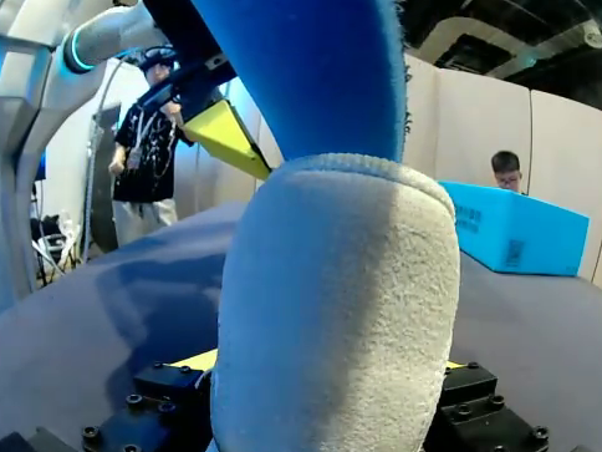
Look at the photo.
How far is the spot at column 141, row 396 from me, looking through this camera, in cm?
About 6.2 centimeters.

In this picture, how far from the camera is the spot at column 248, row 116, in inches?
About 75.5 inches.

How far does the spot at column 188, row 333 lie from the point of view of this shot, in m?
About 0.179 meters.

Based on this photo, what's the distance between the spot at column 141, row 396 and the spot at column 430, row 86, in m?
About 2.156 meters.

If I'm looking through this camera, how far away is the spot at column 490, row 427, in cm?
About 4.1 centimeters.

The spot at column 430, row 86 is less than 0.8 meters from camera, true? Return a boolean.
False

